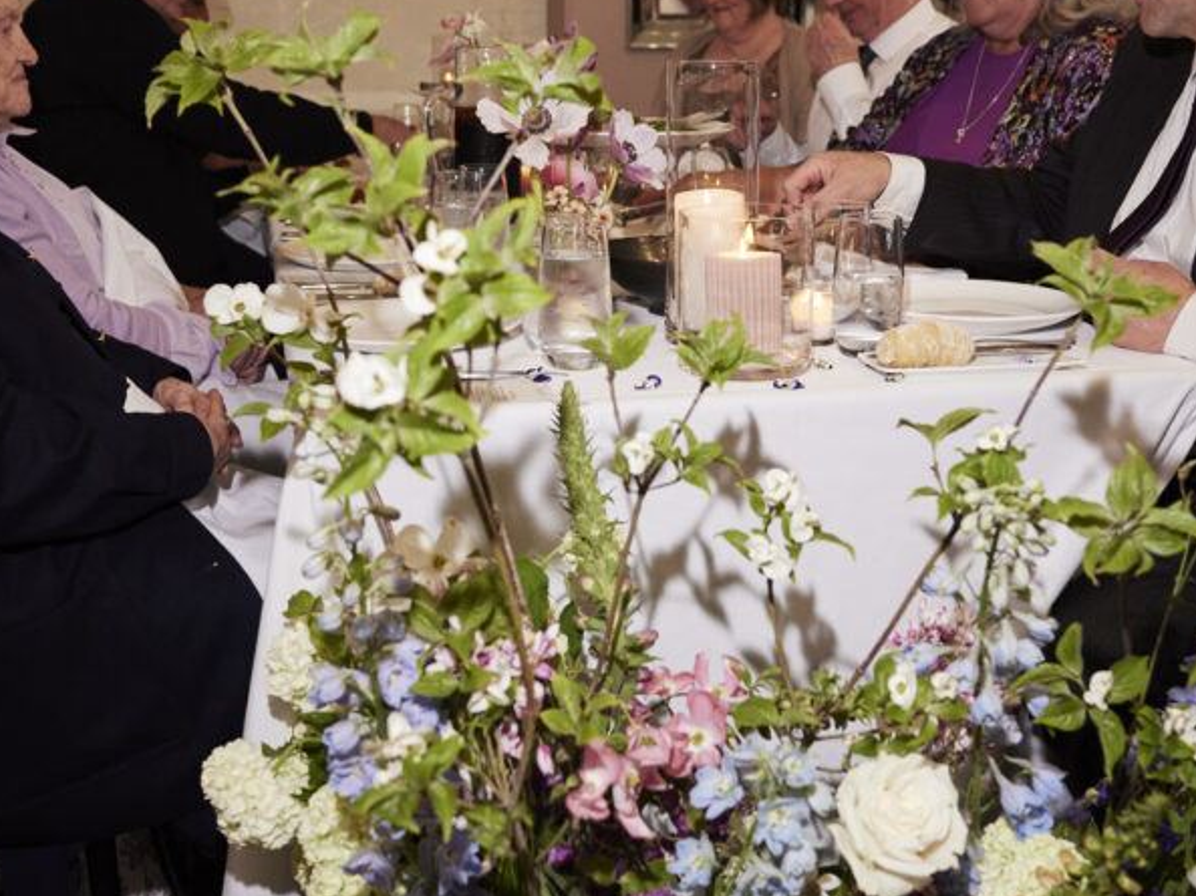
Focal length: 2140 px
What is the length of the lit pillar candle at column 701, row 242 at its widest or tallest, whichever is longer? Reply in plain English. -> About 0.14 m, I think.
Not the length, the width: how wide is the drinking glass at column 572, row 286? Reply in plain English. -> Best guess: 0.07 m.
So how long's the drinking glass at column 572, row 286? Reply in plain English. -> About 0.16 m, I think.
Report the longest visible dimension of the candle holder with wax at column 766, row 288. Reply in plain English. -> I make the candle holder with wax at column 766, row 288 about 0.17 m.
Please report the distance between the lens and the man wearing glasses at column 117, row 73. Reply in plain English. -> Close to 3.80 m.
